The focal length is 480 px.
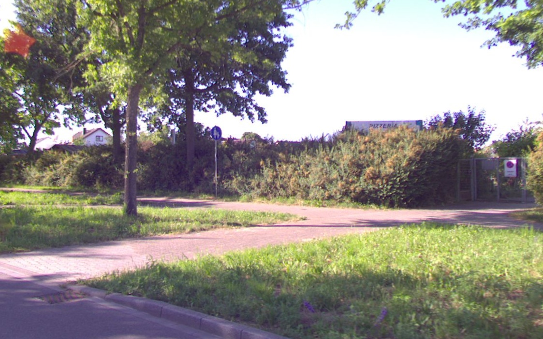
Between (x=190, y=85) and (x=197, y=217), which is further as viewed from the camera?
(x=190, y=85)

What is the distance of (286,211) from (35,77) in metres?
14.9

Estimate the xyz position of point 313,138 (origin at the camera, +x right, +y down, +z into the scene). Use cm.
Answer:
(161, -117, 1908)

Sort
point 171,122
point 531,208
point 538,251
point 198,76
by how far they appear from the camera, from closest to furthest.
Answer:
point 538,251
point 531,208
point 198,76
point 171,122

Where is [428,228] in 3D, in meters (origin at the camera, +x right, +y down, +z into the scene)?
(3.26, 1.20, 10.46)

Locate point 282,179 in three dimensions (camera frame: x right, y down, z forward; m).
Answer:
(0.38, 0.38, 18.39)

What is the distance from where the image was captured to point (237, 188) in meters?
19.2

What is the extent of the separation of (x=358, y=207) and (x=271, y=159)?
185 inches

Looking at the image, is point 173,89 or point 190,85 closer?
point 173,89

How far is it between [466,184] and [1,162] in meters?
31.1

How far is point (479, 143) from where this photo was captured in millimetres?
20190

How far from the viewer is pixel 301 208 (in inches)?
648

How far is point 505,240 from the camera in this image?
29.5 ft

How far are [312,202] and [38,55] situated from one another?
15.4 metres

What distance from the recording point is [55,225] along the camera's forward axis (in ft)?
34.7

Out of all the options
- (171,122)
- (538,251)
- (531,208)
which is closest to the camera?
(538,251)

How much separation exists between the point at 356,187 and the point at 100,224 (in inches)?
333

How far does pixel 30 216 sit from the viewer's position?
39.4ft

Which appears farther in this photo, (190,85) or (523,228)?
(190,85)

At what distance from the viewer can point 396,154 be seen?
55.1ft

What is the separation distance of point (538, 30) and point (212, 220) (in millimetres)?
9823

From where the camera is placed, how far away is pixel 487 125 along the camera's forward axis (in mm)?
20234

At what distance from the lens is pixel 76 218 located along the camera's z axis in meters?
12.1
